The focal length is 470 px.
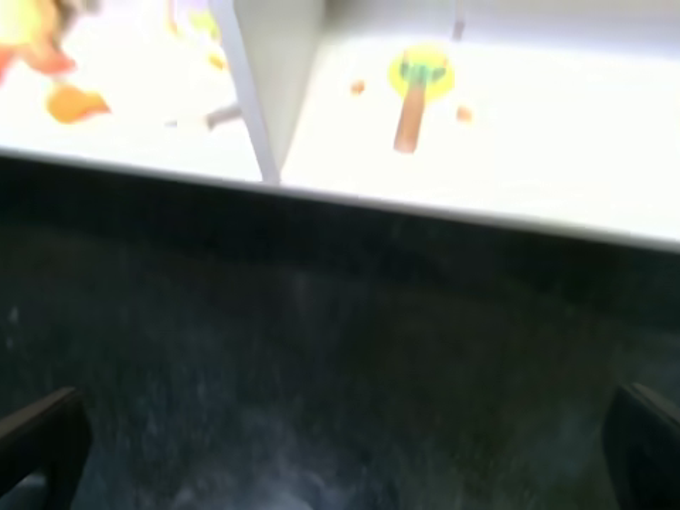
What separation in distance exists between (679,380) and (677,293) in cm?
6.8

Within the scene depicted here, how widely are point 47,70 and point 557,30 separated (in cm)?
41.2

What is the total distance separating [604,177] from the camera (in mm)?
324

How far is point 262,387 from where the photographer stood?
352 millimetres

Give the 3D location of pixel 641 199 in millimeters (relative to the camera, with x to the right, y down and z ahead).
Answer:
(197, -37, 317)

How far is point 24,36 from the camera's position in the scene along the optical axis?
0.368 m

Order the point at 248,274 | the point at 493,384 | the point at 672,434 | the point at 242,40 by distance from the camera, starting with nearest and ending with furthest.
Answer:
the point at 672,434 → the point at 242,40 → the point at 493,384 → the point at 248,274

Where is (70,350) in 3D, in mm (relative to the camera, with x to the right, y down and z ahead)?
(-223, 79, 367)

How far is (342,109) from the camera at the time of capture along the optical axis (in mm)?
352

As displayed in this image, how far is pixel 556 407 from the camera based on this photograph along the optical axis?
342mm

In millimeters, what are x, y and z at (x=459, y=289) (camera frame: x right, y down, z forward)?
(96, 28, 382)

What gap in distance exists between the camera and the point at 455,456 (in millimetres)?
329

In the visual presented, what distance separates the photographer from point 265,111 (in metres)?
0.269

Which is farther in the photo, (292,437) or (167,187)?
(167,187)

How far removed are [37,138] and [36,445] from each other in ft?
1.147

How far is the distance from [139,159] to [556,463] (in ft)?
1.206

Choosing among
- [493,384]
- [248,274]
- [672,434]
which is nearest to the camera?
[672,434]

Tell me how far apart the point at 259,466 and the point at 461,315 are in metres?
0.191

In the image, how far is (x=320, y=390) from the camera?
0.351m

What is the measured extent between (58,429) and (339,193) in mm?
257

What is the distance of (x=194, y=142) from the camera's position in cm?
33.9

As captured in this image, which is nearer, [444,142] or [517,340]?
[444,142]

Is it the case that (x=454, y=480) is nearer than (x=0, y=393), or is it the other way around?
(x=454, y=480)
